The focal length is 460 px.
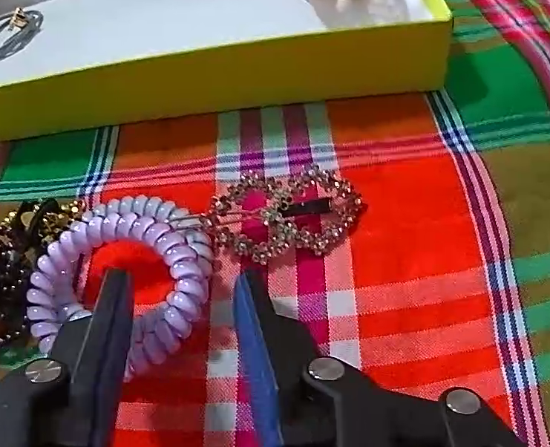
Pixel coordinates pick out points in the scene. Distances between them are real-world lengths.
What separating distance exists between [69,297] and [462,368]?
117 mm

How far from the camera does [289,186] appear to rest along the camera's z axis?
15.3 cm

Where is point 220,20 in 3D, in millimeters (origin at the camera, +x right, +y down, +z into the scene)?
(-24, -100, 210)

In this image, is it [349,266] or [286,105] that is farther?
[286,105]

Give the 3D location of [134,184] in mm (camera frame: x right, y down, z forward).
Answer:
(-50, -14, 159)

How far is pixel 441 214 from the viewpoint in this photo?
14.2 centimetres

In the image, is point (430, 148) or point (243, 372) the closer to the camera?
point (243, 372)

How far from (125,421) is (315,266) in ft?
0.23

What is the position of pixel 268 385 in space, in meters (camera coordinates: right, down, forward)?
(0.000, 0.030, 0.082)

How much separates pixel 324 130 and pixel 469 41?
0.294ft

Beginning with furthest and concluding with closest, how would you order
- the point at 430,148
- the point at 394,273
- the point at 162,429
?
the point at 430,148
the point at 394,273
the point at 162,429

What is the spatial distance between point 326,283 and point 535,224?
74mm

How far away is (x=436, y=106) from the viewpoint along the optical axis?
6.58 inches

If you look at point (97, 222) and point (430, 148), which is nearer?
point (97, 222)

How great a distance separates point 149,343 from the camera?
0.12m

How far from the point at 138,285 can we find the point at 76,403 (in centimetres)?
6.9

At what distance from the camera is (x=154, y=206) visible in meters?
0.14

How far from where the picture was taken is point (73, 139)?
0.577 feet

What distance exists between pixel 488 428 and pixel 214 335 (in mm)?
80

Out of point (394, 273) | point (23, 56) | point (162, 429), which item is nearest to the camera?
point (162, 429)

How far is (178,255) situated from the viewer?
12.9cm

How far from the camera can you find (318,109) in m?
0.17

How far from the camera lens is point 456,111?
0.17m
